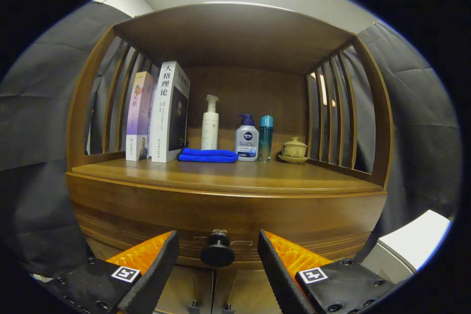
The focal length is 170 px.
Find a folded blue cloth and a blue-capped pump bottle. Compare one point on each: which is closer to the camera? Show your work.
Folded blue cloth: pixel (208, 153), depth: about 37.2 cm
Blue-capped pump bottle: pixel (247, 139), depth: about 41.2 cm
Comparison: 37.2 < 41.2
Closer: folded blue cloth
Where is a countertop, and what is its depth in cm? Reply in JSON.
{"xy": [219, 178], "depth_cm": 23.5}
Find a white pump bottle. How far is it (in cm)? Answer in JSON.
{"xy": [209, 124], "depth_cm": 42.2}
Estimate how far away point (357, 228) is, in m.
0.184
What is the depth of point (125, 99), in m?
0.329
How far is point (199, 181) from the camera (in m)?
0.211
